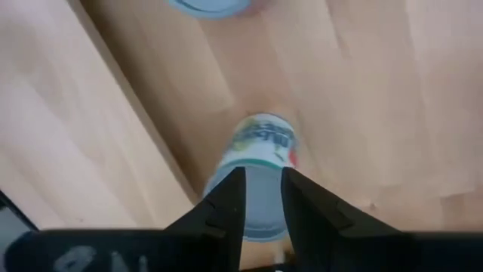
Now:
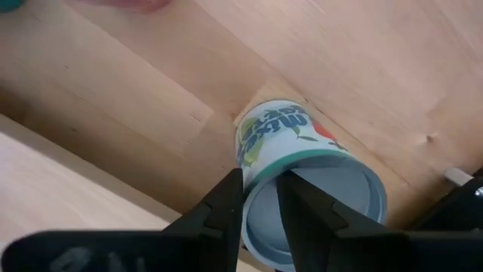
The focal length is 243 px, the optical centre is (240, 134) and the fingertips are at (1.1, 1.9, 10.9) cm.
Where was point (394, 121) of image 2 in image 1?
[355, 179]
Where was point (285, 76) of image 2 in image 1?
[296, 104]
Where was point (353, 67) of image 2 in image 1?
[344, 126]
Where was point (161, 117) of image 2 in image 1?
[197, 88]
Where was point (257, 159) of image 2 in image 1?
[244, 150]
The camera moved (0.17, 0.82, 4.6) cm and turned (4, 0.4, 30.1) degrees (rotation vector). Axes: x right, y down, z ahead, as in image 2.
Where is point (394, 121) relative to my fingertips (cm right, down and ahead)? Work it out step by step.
Match in image 1: (355, 179)
Lens distortion: small
Corrected for the turn = (355, 179) rotated by (-4, -0.4, -30.1) degrees = (365, 132)
Shift in x = 365 - 394 = -29 px
Pixels from centre = 365 - 240 = 125 px
Depth = (focal length * move right - pixels from centre * move ahead) / shift = (243 * 0.17 - 125 * 4.6) / (-29) = (41.31 - 575) / (-29) = -533.69 / (-29) = 18.4 cm
Right of the camera = (x - centre x) * depth / focal length = (394 - 240) * 18.4 / 243 = 11.7 cm
Down from the camera = (y - centre y) * depth / focal length = (121 - 134) * 18.4 / 243 = -1.0 cm
Offset = (right, down, depth) - fingertips = (11.7, -1.0, 18.4) - (1.1, 1.9, 10.9) = (10.6, -2.9, 7.5) cm
Between the fingers? no
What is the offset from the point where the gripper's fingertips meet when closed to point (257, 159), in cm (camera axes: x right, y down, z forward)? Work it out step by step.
Match in image 1: (244, 150)
Lens distortion: small
Corrected for the turn = (244, 150) rotated by (-4, -0.4, -30.1) degrees = (254, 163)
Shift in y = 163 - 159 = 4 px, too small to triangulate
Estimated depth: about 10.1 cm
Right of the camera = (x - centre x) * depth / focal length = (257 - 240) * 10.1 / 243 = 0.7 cm
Down from the camera = (y - centre y) * depth / focal length = (159 - 134) * 10.1 / 243 = 1.0 cm
Offset = (right, down, depth) - fingertips = (0.7, 1.0, 10.1) - (1.1, 1.9, 10.9) = (-0.4, -0.9, -0.8) cm
Between the fingers? maybe
